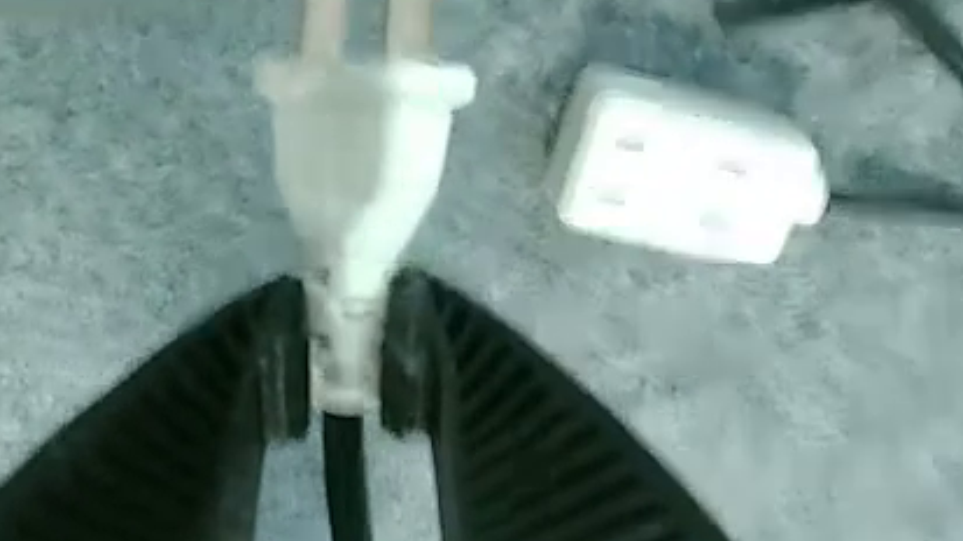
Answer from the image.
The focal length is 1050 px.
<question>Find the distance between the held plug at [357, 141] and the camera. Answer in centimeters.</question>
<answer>12.9 cm</answer>
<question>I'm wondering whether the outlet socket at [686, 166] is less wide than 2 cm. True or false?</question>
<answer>false</answer>
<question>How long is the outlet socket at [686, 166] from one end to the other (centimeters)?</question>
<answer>5.6 cm</answer>
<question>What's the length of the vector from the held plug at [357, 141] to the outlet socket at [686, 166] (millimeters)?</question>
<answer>98 mm</answer>
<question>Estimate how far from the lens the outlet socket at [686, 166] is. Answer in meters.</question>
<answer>0.207 m</answer>
